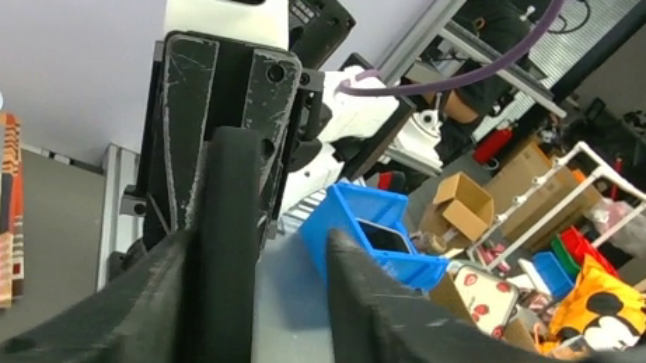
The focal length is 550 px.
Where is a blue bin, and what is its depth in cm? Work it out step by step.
Location: (548, 266)
Opposite edges: (538, 252), (567, 295)
Size in the image = sqrt((567 - 538)^2 + (295 - 252)^2) = 52 px
Real size ≈ 24.8 cm
Depth = focal length * real size / size in the image = 550 * 24.8 / 52 = 262.3 cm
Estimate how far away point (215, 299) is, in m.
0.117
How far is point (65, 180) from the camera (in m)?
0.732
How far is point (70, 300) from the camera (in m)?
0.604
